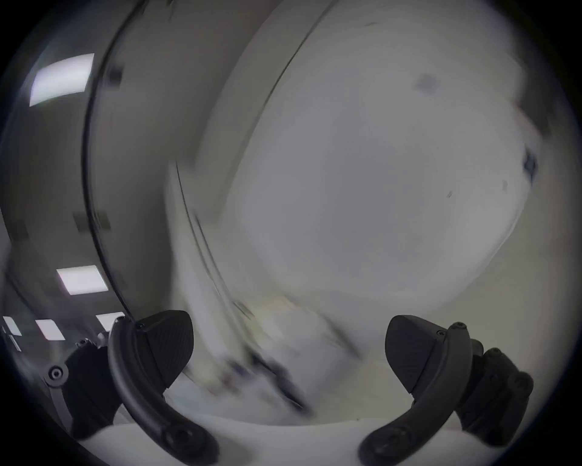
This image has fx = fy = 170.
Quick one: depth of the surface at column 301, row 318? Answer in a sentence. From the lens, the surface at column 301, row 318 is about 1143 millimetres away.
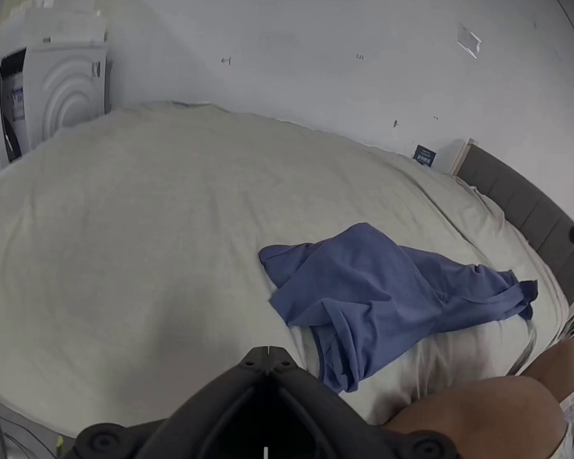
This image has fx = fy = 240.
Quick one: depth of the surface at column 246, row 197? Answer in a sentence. From the lens, the surface at column 246, row 197 is about 382 millimetres away.
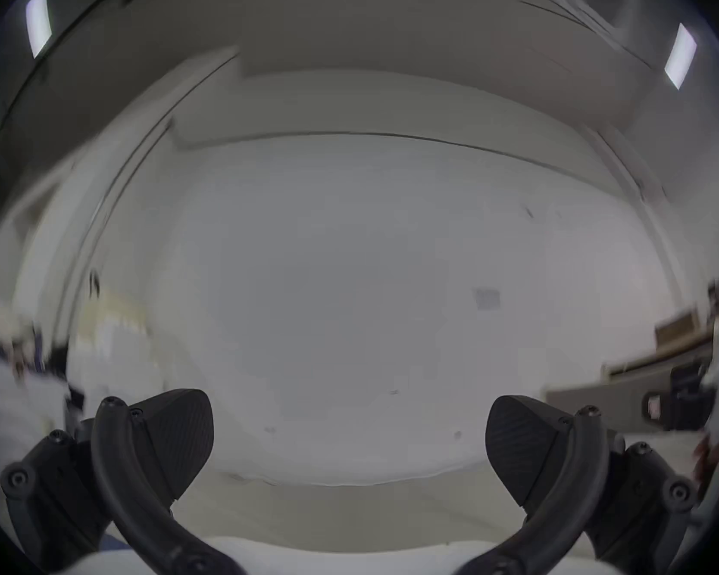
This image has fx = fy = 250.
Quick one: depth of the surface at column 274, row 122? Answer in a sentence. From the lens, the surface at column 274, row 122 is about 2002 millimetres away.
